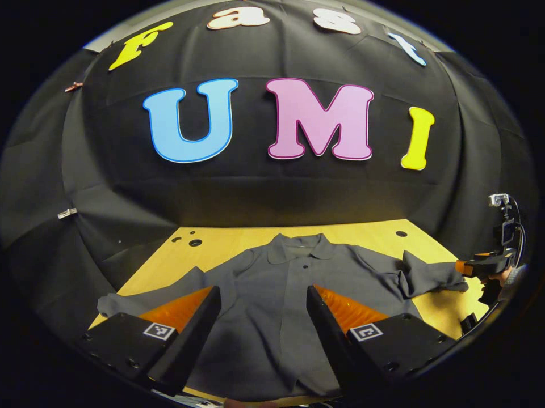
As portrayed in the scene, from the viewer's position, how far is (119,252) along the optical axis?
58.8 cm

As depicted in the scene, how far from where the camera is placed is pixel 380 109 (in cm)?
46.7

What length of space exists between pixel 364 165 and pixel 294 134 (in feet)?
0.925

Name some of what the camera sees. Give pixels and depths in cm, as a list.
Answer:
- black cloth wall [254, 192]: 64.4 cm
- pale wooden tabletop [220, 238]: 67.7 cm
- collar [278, 251]: 58.6 cm

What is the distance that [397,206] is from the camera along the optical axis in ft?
2.240

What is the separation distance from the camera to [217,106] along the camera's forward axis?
1.558 ft

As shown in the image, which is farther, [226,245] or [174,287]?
[226,245]

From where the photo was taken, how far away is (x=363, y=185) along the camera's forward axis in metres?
0.629

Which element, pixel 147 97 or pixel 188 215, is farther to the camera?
pixel 188 215

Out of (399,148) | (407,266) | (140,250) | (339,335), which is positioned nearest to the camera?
(339,335)

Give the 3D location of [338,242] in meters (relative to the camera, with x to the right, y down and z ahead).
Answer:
(0.238, 0.154, 0.608)

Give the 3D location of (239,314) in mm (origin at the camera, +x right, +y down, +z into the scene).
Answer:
(-72, 290, 341)

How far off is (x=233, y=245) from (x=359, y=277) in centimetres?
43.5

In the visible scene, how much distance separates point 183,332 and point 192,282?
1.352 ft

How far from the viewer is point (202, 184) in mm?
617

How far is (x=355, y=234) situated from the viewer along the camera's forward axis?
0.653 meters

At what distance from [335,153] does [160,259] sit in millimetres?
733

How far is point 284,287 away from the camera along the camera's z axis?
0.433 meters
